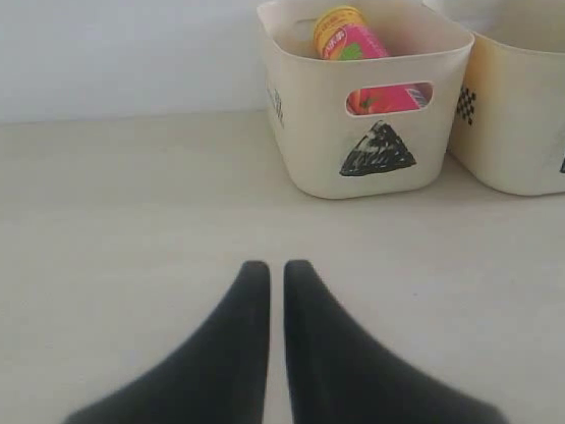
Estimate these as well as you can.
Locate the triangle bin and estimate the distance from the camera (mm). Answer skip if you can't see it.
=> (312, 142), 458 millimetres
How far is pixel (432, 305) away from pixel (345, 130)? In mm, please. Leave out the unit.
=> 165
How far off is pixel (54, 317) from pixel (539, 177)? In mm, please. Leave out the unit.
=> 437
